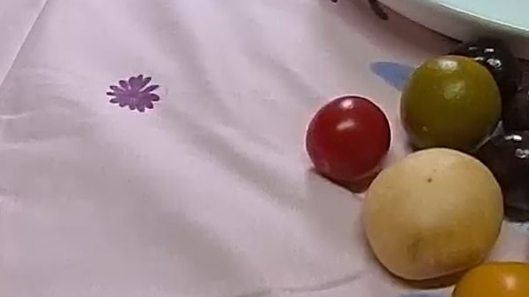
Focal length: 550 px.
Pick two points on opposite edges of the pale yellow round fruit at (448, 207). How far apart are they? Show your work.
Physical size ≈ 4.5 cm
Endpoints: (371, 246), (497, 183)
Size in the image = √((497 − 371)² + (246 − 183)²) = 141 px
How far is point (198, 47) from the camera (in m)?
0.262
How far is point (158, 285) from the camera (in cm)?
17.5
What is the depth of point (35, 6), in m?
0.295
